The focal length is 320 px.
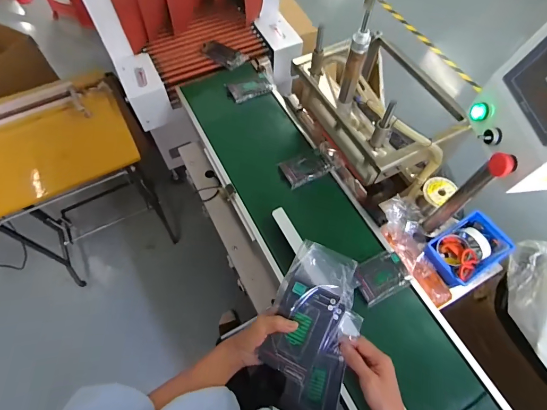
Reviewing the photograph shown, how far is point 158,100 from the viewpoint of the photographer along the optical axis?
1059 millimetres

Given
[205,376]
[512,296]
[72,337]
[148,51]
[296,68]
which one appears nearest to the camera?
[205,376]

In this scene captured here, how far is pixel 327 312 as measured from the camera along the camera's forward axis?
1.507ft

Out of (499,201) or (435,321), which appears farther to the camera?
(499,201)

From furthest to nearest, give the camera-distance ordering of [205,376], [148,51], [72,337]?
[72,337] > [148,51] > [205,376]

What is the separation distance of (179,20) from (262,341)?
1084 mm

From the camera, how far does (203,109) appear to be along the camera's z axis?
3.910 ft

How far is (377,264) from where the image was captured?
2.533 ft

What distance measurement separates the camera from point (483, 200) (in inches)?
47.14

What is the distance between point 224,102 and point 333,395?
3.337 ft

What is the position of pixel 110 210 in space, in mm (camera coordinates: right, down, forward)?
(-788, 27, 1532)

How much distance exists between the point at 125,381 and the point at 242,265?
1070 mm

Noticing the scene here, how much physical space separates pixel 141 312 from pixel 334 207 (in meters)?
1.205

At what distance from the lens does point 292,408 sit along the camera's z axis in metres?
0.482

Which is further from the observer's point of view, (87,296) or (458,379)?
(87,296)

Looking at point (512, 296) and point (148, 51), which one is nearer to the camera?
point (512, 296)

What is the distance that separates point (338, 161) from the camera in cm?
89.2

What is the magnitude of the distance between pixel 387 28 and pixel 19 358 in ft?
9.747

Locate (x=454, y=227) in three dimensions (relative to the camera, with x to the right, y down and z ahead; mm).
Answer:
(491, 61, 859)

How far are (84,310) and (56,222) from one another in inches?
16.93

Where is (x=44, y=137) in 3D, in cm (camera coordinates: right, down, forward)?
(-75.2, -22.0, 104.0)

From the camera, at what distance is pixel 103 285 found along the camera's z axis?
60.31 inches

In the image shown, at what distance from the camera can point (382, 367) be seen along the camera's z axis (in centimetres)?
44.7
